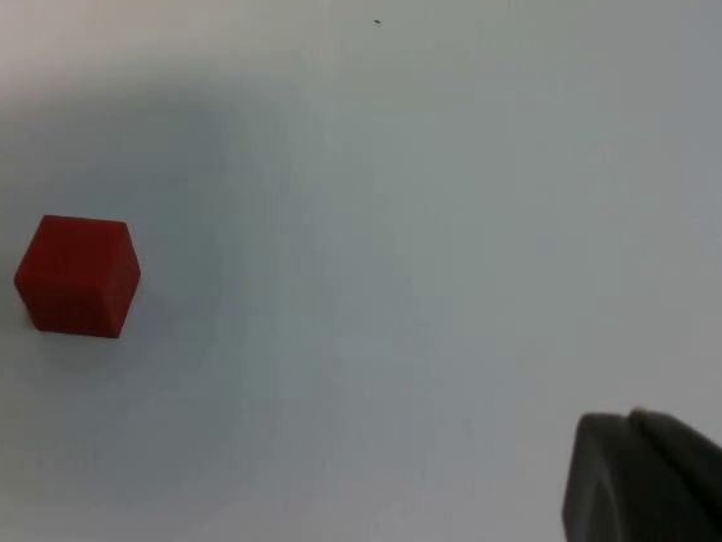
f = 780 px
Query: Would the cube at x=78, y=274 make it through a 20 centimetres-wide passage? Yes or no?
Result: Yes
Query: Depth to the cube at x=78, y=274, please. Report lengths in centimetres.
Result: 42.1
